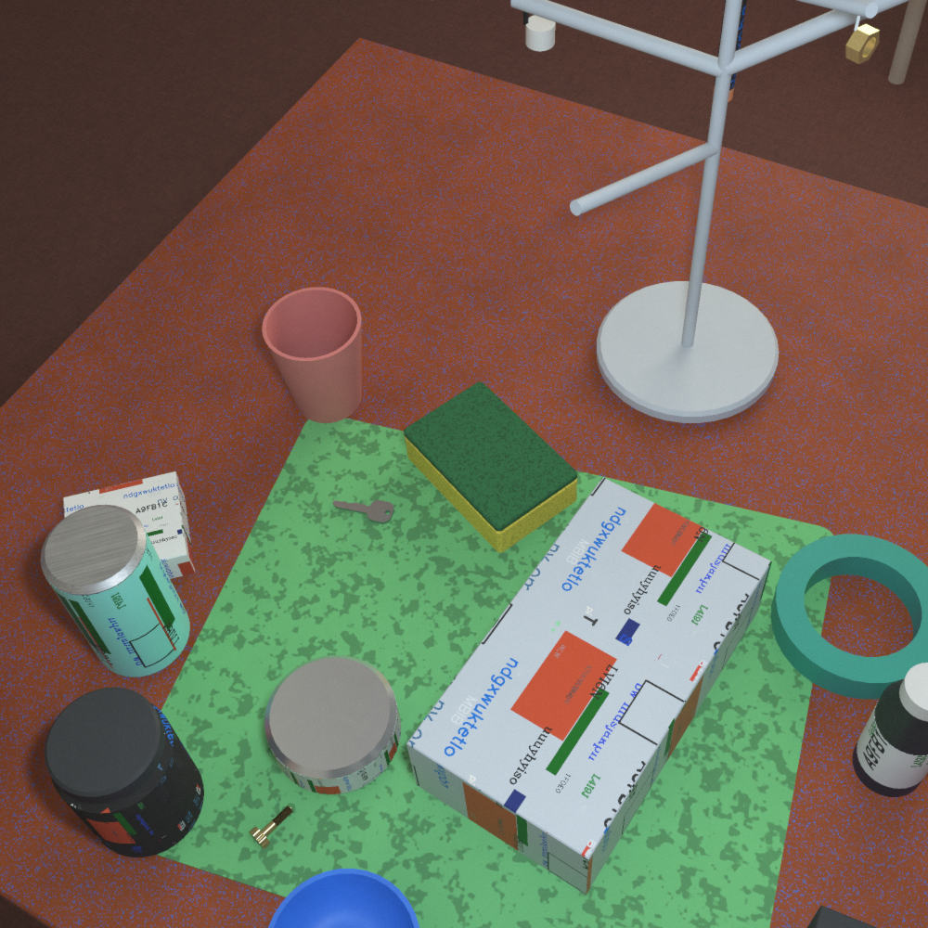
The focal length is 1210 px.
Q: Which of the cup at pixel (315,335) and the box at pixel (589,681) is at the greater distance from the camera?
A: cup
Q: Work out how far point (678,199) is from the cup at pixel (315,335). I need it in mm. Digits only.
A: 361
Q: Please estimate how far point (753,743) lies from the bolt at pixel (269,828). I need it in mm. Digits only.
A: 311
